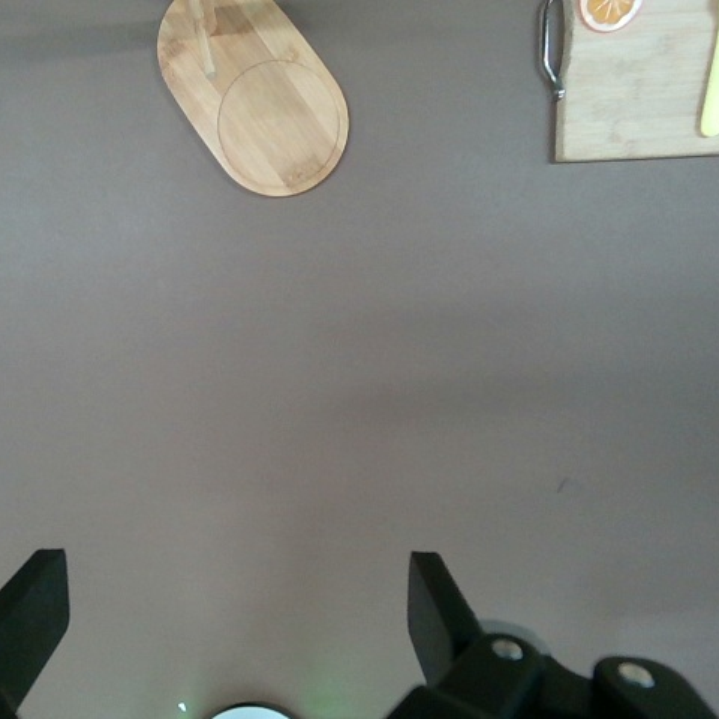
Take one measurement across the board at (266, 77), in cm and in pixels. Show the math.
Real size ≈ 13.6 cm
Edge pixels: (194, 129), (310, 47)
Size in pixels = sqrt((310 - 194)^2 + (129 - 47)^2) = 142 px
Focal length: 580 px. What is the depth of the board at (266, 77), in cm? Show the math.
Distance = focal length * real size / size in pixels = 580 * 13.6 / 142 = 55.5 cm
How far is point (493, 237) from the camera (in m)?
0.602
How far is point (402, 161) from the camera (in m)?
0.587
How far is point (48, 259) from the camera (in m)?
0.601
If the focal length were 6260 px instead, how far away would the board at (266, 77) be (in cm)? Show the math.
Distance = focal length * real size / size in pixels = 6260 * 13.6 / 142 = 599.5 cm
